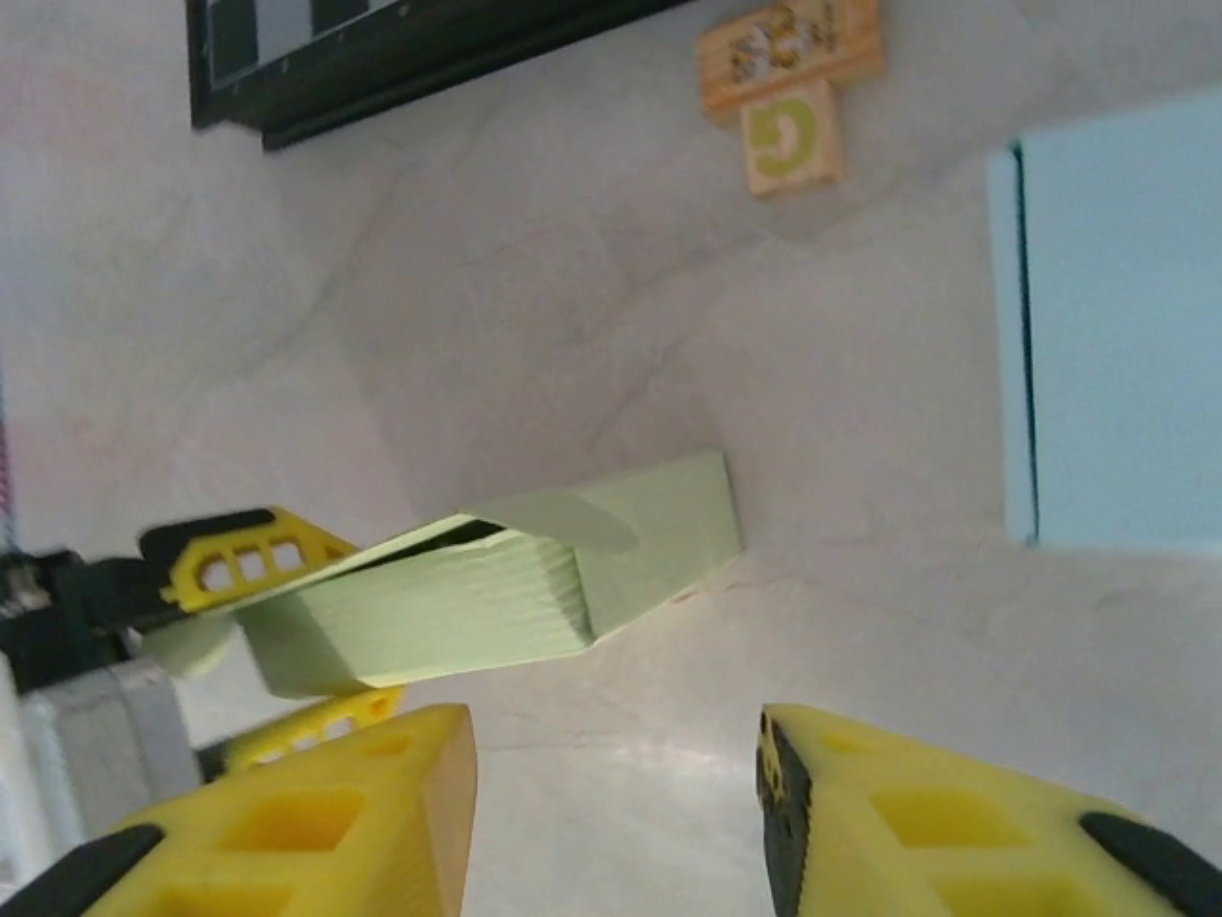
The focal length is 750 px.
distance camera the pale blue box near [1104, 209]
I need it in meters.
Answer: roughly 0.175m
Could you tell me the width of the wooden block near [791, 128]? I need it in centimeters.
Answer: roughly 3.0cm
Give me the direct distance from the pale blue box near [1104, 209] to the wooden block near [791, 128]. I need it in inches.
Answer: roughly 4.0in
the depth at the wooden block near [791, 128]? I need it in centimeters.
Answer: roughly 24.3cm
